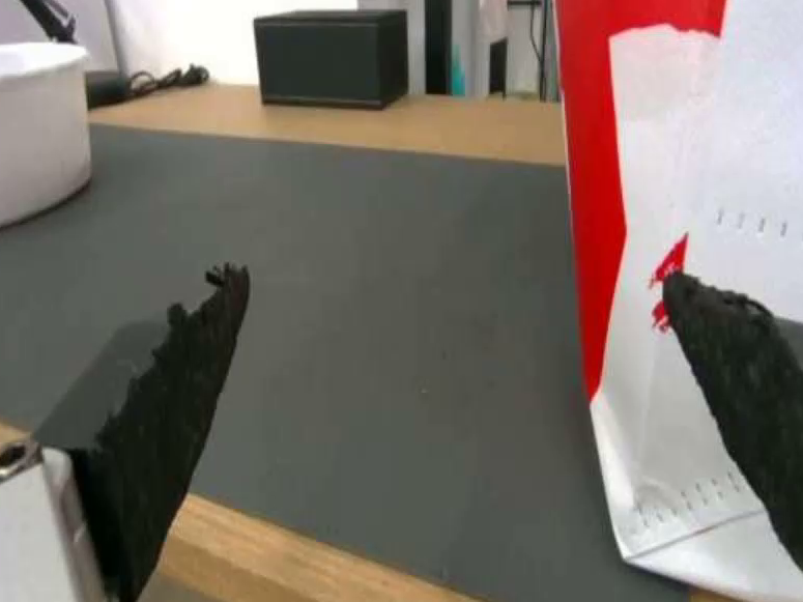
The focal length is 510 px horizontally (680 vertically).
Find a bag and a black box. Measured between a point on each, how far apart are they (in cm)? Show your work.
Bag: pixel (738, 43), depth ≈ 13.6 cm
Black box: pixel (320, 58), depth ≈ 73.2 cm
Gap in the image plane ≈ 30.0 cm
Depth gap = 73.2 - 13.6 = 59.6 cm
Straight-line distance = √(gap in the image plane² + depth gap²) = √(30.0² + 59.6²) = 66.7 cm
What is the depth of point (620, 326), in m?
0.18
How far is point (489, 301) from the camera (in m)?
0.33
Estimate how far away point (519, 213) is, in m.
0.43
